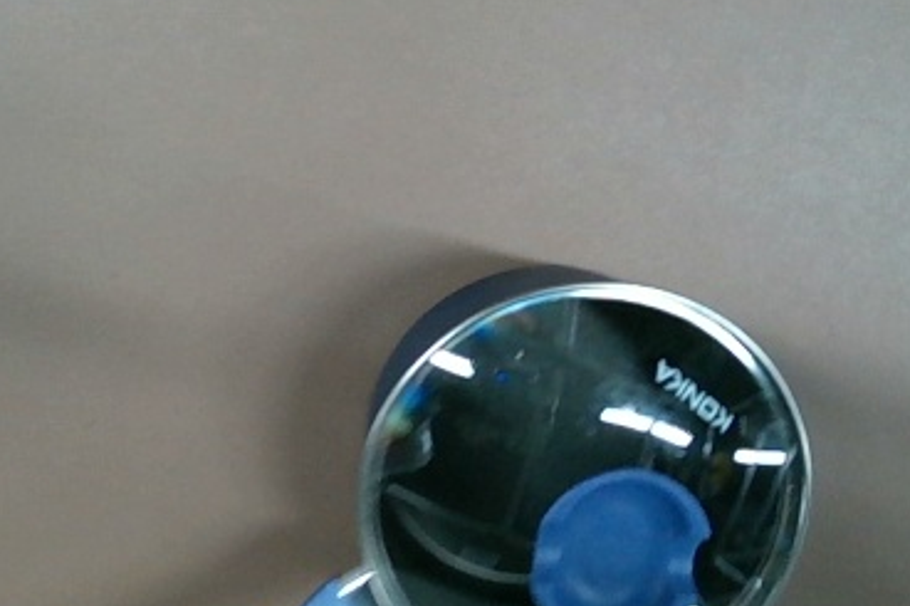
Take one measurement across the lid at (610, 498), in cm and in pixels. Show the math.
True size ≈ 16.6 cm
Endpoints: (365, 471), (805, 520)
Size in the image = √((805 - 365)² + (520 - 471)²) = 443 px
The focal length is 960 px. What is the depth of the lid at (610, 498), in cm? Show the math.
Depth = focal length · true size / size in the image = 960 · 16.6 / 443 = 36.0 cm
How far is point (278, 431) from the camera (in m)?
0.433
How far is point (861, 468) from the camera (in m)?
0.457
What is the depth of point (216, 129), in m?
0.404
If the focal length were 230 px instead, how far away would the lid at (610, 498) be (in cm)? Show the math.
Depth = focal length · true size / size in the image = 230 · 16.6 / 443 = 8.6 cm
